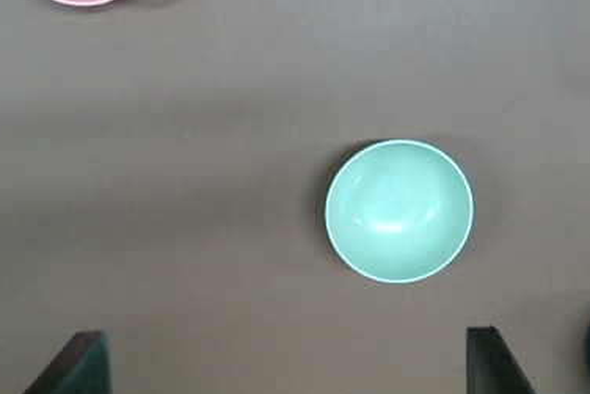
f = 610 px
Which way is the green bowl at (397, 198) from the fingertips, left or right, and how far, in metres?
Answer:
Right 0.081 m.
In the direction the gripper is pointing, how far off is the green bowl at (397, 198), in metres?
Answer:
0.428 m.
